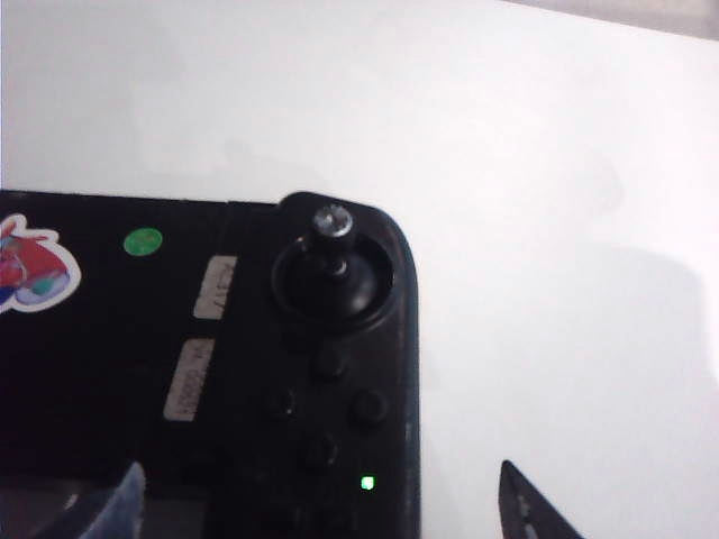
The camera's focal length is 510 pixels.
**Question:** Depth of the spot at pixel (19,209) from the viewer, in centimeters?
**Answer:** 13.6 cm

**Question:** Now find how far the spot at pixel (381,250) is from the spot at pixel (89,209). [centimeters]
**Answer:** 8.0 cm

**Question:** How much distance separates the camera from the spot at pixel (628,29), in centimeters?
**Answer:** 22.5 cm

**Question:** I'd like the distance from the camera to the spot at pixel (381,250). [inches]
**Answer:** 4.7 in

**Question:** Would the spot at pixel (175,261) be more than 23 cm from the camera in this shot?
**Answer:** no

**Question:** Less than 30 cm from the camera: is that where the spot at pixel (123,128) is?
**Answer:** yes

